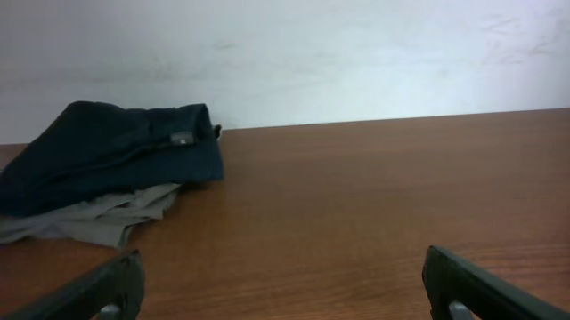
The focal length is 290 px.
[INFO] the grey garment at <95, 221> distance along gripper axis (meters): 0.21
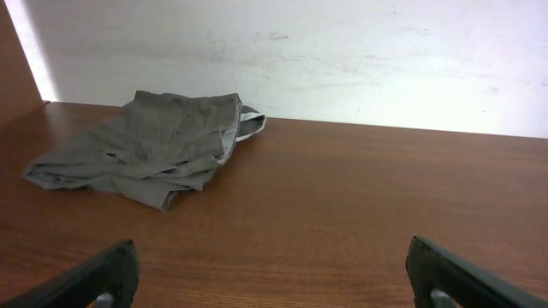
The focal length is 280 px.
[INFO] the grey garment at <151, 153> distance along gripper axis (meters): 0.29
